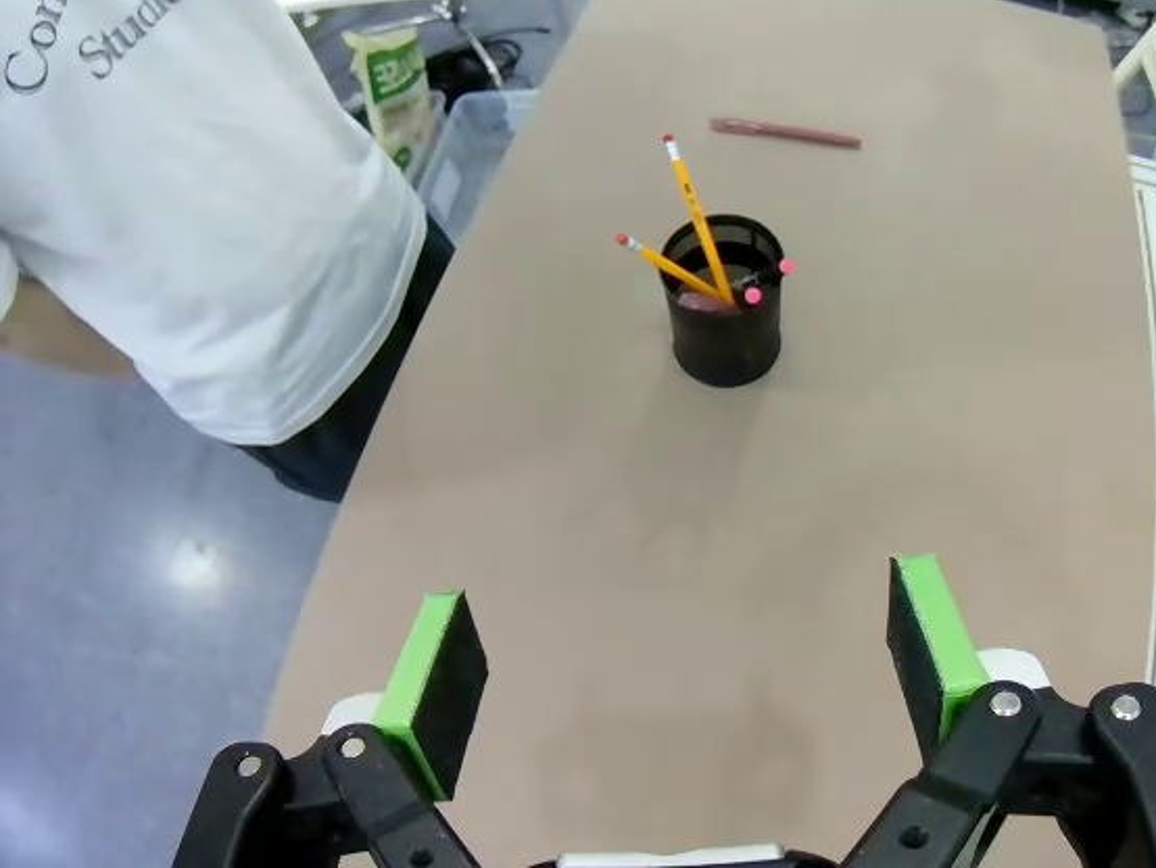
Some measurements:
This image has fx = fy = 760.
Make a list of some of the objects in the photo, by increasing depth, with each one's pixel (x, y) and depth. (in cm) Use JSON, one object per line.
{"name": "black mesh pencil cup", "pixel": [739, 345], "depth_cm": 51.4}
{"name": "green and white bag", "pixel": [389, 67], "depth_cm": 170.4}
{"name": "clear plastic bin", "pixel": [478, 130], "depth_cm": 195.0}

